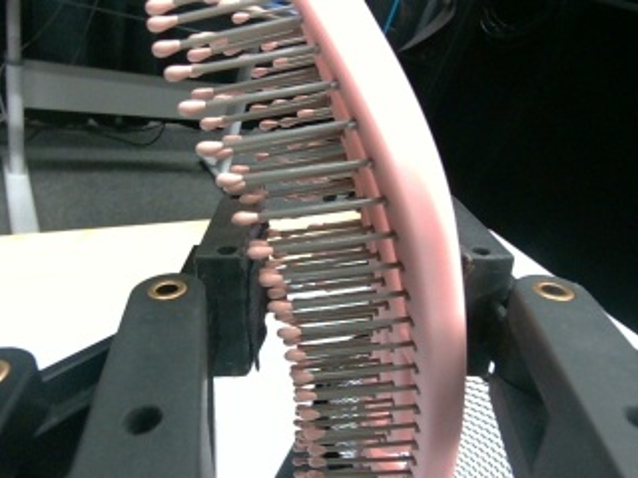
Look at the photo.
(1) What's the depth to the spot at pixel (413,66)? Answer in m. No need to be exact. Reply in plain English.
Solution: I'd say 1.33 metres.
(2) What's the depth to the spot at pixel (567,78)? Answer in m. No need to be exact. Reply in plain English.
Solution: I'd say 1.08 metres.
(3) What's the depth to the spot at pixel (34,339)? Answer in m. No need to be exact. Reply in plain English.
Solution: I'd say 0.23 metres.
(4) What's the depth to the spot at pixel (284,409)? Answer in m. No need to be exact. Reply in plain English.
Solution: I'd say 0.25 metres.
